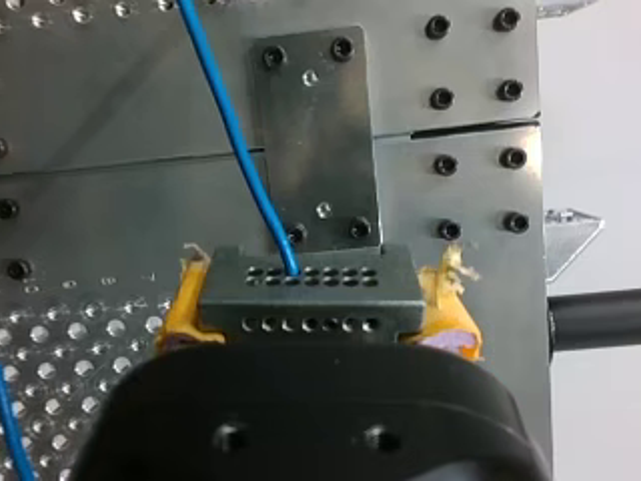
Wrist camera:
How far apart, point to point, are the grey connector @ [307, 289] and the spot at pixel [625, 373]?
Approximately 27.1 centimetres.
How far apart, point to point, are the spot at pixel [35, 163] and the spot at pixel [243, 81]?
Approximately 11.0 centimetres.
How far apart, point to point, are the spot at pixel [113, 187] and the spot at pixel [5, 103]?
Approximately 6.4 centimetres.
